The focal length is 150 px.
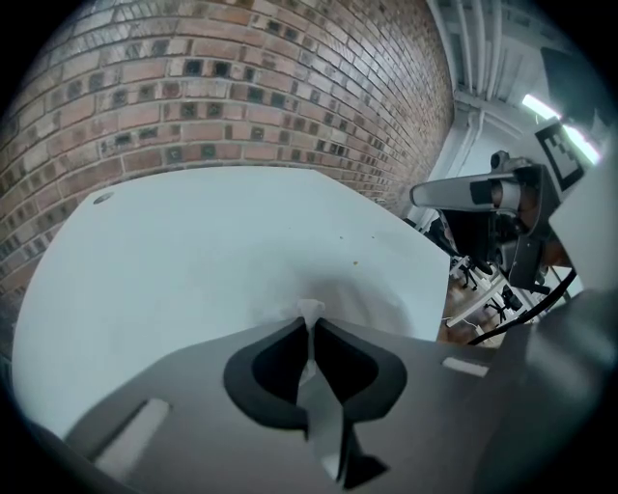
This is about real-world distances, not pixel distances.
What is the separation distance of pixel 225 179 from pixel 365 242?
0.34m

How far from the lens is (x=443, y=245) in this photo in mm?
1449

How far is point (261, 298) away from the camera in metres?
0.12

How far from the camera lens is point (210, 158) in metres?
0.35

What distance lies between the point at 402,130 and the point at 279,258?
4.355 feet

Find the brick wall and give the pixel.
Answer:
[241,87]

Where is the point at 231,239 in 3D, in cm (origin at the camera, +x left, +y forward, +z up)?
(9.3, 16.4, 0.8)

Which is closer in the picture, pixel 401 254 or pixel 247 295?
pixel 247 295

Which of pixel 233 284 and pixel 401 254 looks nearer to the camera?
pixel 233 284

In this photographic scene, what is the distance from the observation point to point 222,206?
214 millimetres

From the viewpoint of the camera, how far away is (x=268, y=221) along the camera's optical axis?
0.21 m

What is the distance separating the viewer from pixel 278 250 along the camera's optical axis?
17.1cm

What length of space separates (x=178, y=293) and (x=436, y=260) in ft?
1.39

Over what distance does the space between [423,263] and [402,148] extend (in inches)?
50.10

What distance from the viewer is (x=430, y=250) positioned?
28.1 centimetres

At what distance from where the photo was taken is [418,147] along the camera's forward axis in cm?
114.3

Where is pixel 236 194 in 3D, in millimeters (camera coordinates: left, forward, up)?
(141, 258, 102)
